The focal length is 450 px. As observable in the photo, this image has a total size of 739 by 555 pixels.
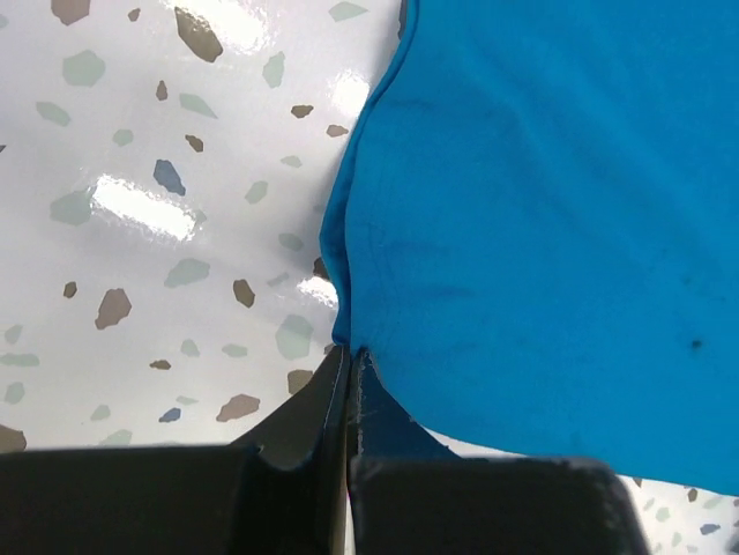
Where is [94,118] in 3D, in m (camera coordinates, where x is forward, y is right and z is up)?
(0.169, -0.108, 0.062)

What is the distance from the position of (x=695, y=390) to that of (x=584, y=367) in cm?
9.2

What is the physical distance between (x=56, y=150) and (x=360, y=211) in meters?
0.121

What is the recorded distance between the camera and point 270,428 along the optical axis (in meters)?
0.082

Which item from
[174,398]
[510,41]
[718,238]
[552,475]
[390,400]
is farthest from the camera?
[718,238]

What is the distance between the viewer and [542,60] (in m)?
0.193

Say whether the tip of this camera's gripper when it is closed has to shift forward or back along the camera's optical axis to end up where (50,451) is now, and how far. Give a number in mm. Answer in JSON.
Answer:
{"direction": "back", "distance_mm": 114}

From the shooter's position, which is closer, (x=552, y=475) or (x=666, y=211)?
(x=552, y=475)

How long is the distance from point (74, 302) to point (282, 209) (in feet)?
0.315

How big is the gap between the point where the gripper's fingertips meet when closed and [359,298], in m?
0.065

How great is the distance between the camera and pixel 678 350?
0.278 meters

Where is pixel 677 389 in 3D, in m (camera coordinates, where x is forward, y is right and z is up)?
(0.288, 0.194, -0.070)

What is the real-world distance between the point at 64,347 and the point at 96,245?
49 millimetres

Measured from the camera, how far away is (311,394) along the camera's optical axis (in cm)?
10.0

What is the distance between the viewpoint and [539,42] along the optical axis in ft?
0.624

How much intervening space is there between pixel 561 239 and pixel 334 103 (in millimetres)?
130

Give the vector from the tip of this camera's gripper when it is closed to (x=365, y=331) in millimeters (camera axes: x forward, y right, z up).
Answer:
(66, 3, 1)

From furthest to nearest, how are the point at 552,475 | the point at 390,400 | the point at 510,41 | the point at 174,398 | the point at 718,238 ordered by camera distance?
the point at 718,238 > the point at 174,398 > the point at 510,41 > the point at 390,400 > the point at 552,475

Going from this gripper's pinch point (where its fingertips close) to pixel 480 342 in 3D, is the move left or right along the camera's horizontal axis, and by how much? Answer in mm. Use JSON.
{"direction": "right", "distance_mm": 63}

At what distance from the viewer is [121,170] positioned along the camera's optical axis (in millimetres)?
177

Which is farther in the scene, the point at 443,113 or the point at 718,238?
the point at 718,238

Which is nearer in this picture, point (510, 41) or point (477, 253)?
point (510, 41)

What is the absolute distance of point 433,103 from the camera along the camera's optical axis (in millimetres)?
192

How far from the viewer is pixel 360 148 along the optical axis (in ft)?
0.639

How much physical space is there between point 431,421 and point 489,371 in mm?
41

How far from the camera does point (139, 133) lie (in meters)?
0.174

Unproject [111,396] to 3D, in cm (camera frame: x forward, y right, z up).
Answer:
(20.6, -12.3, -5.3)
